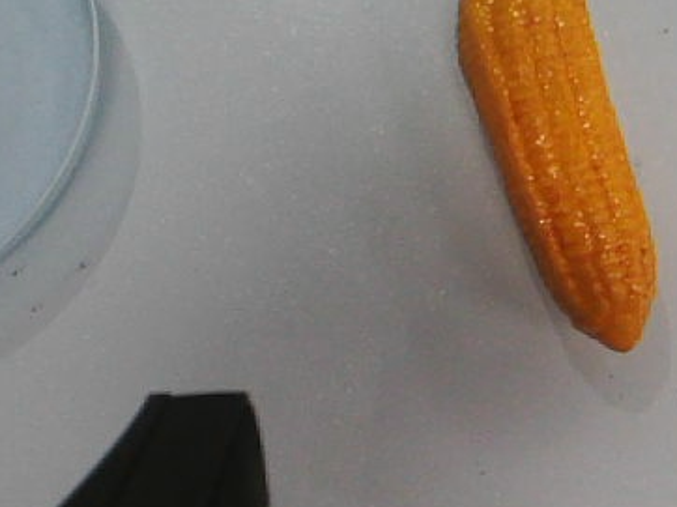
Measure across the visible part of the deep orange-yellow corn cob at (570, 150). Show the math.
Real size: about 4.2 cm
Edge pixels: (497, 171), (623, 135)
Size in the image = sqrt((623 - 497)^2 + (171 - 135)^2) = 131 px
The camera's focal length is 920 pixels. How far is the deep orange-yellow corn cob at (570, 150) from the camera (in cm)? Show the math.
Depth = focal length * real size / size in the image = 920 * 4.2 / 131 = 29.5 cm
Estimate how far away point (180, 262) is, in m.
0.326
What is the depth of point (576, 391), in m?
0.309
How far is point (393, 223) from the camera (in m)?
0.327
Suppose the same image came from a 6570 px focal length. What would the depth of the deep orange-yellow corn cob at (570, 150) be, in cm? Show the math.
Depth = focal length * real size / size in the image = 6570 * 4.2 / 131 = 210.6 cm
